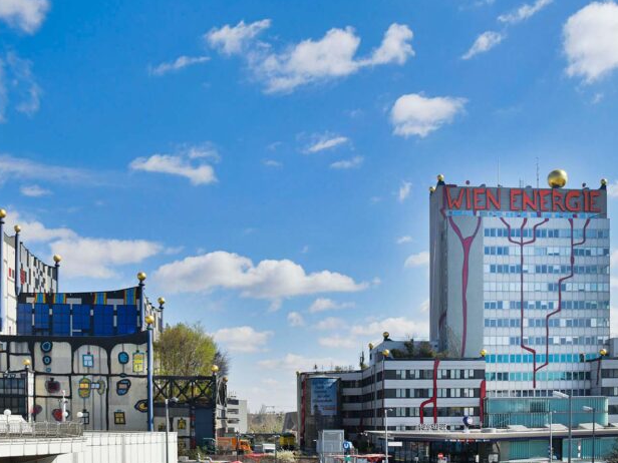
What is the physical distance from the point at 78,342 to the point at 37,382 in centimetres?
487

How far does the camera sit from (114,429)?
73653mm

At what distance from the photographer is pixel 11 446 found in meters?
41.3

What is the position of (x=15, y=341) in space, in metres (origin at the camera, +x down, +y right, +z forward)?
(9.74, -26.06, 76.14)

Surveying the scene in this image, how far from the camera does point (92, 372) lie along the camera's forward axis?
245 feet

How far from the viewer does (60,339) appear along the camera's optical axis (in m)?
74.9

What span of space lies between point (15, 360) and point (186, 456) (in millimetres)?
17432

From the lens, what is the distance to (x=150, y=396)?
73.9 m

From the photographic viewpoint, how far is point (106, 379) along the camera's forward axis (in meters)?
74.8

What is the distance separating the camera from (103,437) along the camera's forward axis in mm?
54268

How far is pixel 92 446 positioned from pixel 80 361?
76.0 feet

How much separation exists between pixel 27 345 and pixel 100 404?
850cm

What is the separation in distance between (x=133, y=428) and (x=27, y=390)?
9.68 m

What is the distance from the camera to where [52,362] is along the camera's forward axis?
7479cm

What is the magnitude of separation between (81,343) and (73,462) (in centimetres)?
2561

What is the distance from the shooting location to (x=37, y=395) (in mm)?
74544

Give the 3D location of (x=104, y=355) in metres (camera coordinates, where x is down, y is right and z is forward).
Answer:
(10.84, -17.87, 74.95)

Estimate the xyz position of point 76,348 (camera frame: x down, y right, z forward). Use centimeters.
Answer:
(1020, -2030, 7486)
